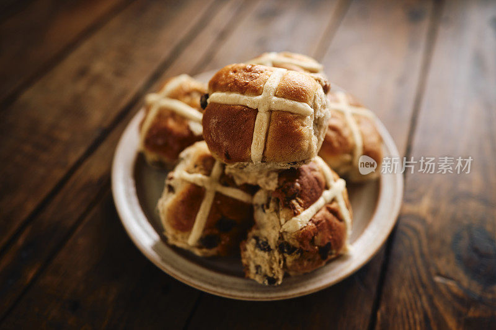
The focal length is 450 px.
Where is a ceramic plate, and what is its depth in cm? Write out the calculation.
Location: (228, 270)
Endpoints: (119, 213), (384, 241)
Size in pixels = √((384 − 119)² + (241 − 213)²) = 266 px
True size ≈ 20.5 cm
Depth = focal length × true size ÷ size in pixels = 450 × 20.5 ÷ 266 = 34.7 cm
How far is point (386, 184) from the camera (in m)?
0.373
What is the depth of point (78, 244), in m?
0.369
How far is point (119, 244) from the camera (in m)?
0.368
